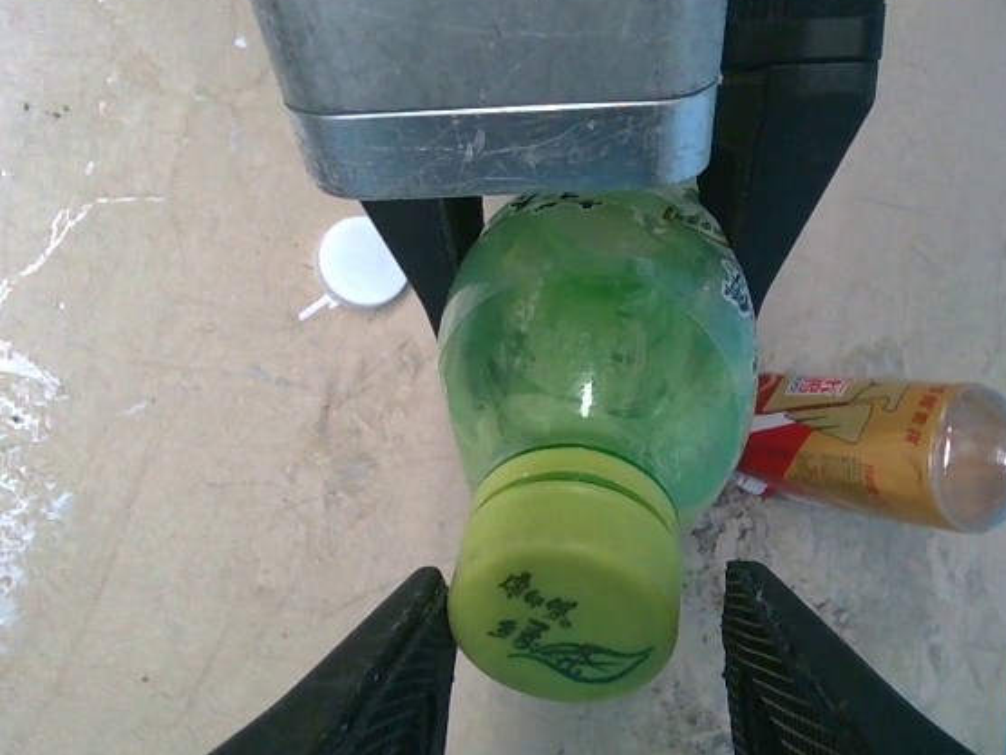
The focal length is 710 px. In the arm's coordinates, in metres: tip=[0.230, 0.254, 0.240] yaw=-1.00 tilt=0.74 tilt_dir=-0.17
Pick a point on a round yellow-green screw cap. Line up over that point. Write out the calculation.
Round yellow-green screw cap: at (565, 609)
Where the gripper would land: (590, 601)
Gap right in the picture ≈ -0.008 m
Gap up in the picture ≈ 0.001 m
Picture right, in the arm's axes = (cos(yaw), sin(yaw)) = (cos(-1.00), sin(-1.00)) = (0.540, -0.841)
Picture up, in the arm's axes = (-sin(yaw), cos(yaw)) = (0.841, 0.540)
Move = gap right · picture right + gap up · picture up = -0.008 · (0.540, -0.841) + 0.001 · (0.841, 0.540) = (-0.003, 0.007) m
New position = tip + move = (0.230, 0.254) + (-0.003, 0.007) = (0.227, 0.261) m
Length of the move = √((-0.003)² + 0.007²) = 0.008 m
Already lined up (within 0.02 m)? 0.008 < 0.02, so yes
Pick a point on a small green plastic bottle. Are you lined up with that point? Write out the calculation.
Small green plastic bottle: at (597, 339)
Where the gripper would land: (590, 601)
Gap right in the picture ≈ 0.007 m
Gap up in the picture ≈ 0.036 m
Picture right, in the arm's axes = (cos(yaw), sin(yaw)) = (cos(-1.00), sin(-1.00)) = (0.540, -0.841)
Picture up, in the arm's axes = (-sin(yaw), cos(yaw)) = (0.841, 0.540)
Move = gap right · picture right + gap up · picture up = 0.007 · (0.540, -0.841) + 0.036 · (0.841, 0.540) = (0.034, 0.014) m
New position = tip + move = (0.230, 0.254) + (0.034, 0.014) = (0.264, 0.268) m
Length of the move = √(0.034² + 0.014²) = 0.037 m
Lined up (within 0.02 m)? 0.037 ≥ 0.02, so no
